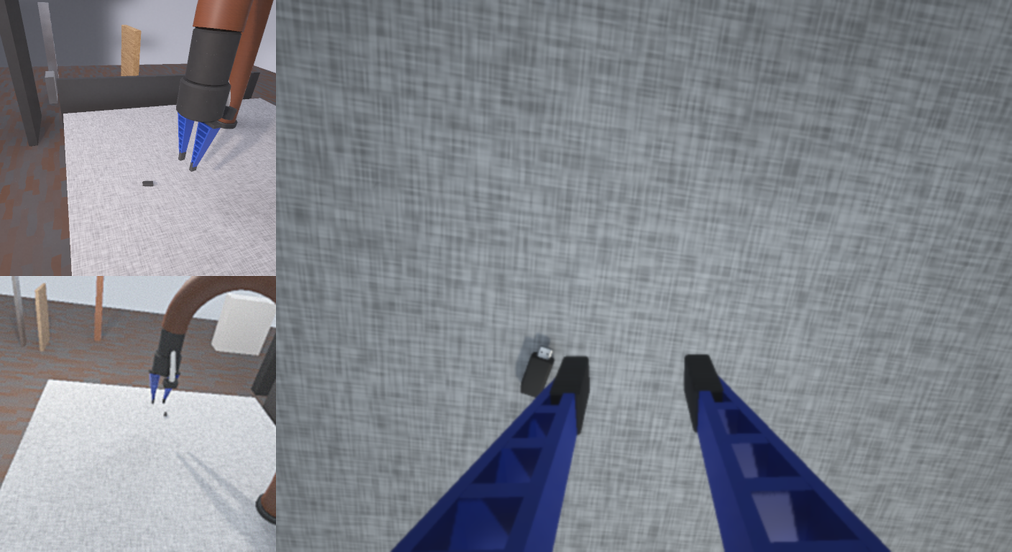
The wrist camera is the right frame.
distance from camera to pixel (x=492, y=288), in centimeters?
Answer: 20.2 cm
Is pixel (x=946, y=270) more than 9 cm from where the picture was taken? Answer yes or no.
Answer: yes
I'd like to know how much farther pixel (x=892, y=414) is than pixel (x=609, y=234) from where the camera is. Use centimeters.
Answer: 3.7 cm
So how far away from us is the plug at (x=538, y=372) in this picture, in centimeters?
Answer: 20.8 cm
